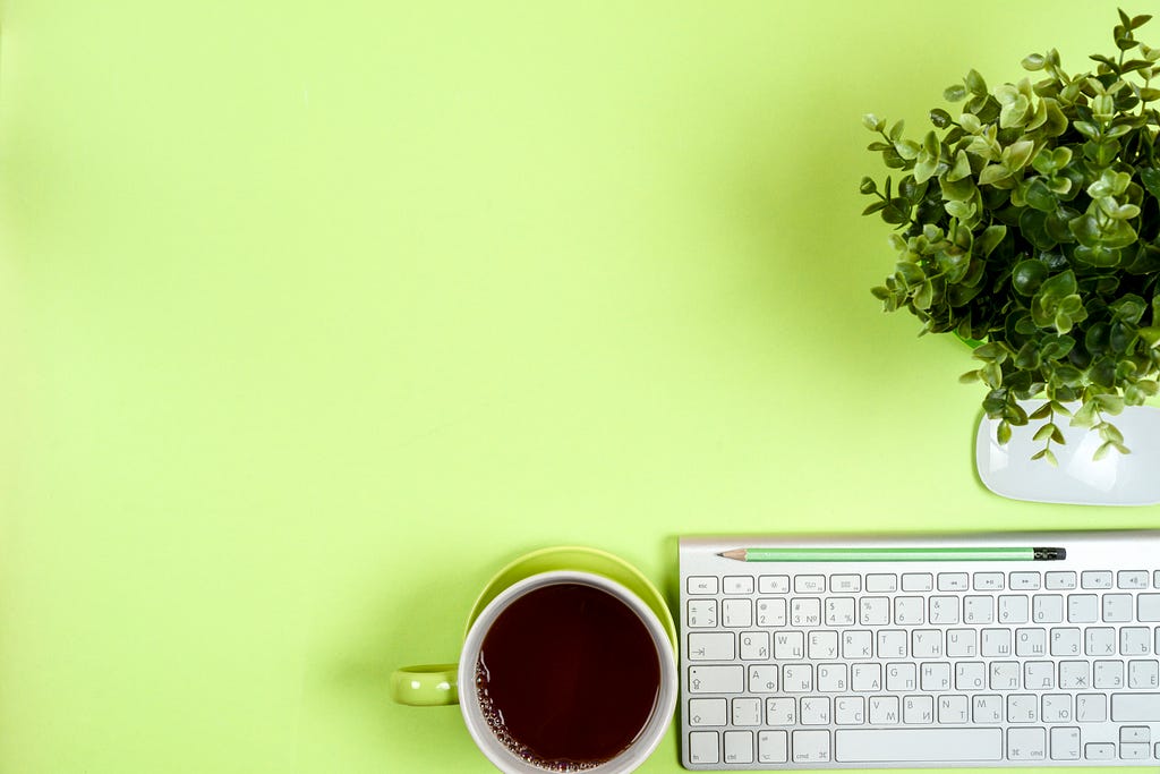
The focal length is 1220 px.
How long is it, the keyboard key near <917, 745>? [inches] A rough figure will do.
About 4 inches.

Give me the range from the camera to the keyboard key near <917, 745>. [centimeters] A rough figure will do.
About 67 centimeters.

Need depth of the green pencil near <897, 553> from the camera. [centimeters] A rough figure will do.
About 67 centimeters.

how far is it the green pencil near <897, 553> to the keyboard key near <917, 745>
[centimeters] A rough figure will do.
About 11 centimeters.

